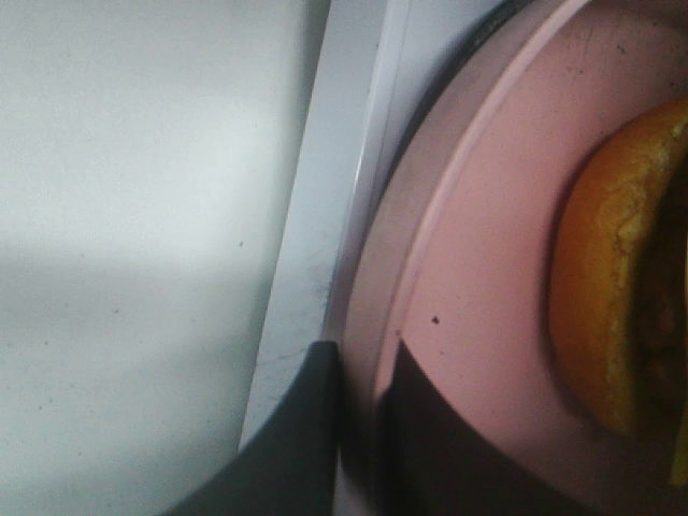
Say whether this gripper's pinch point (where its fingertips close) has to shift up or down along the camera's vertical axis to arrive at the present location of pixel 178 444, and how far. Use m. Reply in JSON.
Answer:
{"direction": "down", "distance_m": 0.033}

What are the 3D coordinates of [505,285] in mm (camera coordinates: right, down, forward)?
(42, 12, 139)

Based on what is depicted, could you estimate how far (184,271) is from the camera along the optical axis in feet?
0.535

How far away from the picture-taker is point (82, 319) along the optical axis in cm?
14.5

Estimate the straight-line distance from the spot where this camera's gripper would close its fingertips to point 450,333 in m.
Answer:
0.028

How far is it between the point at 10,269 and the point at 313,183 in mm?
78

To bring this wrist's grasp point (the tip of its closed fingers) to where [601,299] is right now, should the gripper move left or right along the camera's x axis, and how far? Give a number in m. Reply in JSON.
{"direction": "right", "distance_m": 0.063}

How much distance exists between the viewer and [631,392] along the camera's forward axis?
0.444 feet

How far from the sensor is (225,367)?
0.582 feet

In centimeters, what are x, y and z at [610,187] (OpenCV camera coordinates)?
(6.6, -1.3, 13.5)

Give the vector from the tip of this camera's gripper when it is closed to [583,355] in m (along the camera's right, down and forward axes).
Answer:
(0.062, -0.001, 0.020)

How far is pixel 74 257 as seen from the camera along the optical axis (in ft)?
0.467

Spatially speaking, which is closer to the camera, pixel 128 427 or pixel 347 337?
pixel 347 337

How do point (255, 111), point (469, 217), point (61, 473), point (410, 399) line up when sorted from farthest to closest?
point (255, 111) > point (61, 473) > point (469, 217) > point (410, 399)

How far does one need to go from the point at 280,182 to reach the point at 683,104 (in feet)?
0.384

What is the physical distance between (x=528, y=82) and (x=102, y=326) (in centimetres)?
12.7

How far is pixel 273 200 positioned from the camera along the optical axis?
0.592ft

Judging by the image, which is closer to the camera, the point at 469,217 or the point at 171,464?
the point at 469,217

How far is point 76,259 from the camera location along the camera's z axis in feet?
0.468

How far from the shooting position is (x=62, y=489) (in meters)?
0.147

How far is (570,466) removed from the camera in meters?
0.153

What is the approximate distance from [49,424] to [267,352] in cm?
5.9

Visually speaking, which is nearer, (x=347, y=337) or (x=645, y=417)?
(x=347, y=337)

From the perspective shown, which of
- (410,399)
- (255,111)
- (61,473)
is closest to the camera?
(410,399)

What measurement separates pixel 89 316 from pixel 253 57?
3.56 inches

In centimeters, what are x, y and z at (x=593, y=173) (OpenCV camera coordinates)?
(6.4, -1.7, 13.9)

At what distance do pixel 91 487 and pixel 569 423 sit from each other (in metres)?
0.136
